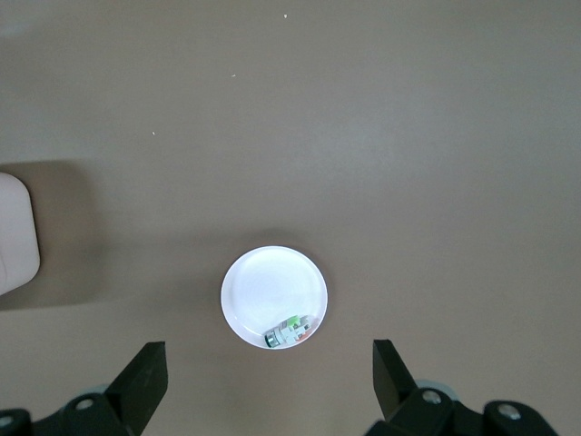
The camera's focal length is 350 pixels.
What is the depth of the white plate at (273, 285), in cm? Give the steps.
True size ≈ 18.4 cm
Edges: (221, 297), (327, 297)
Apparent size = 327 − 221 = 106 px
Distance = focal length × true size ÷ apparent size = 350 × 18.4 ÷ 106 = 60.8 cm
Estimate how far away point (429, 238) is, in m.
0.609
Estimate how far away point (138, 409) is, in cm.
12.3
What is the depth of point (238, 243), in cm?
61.5
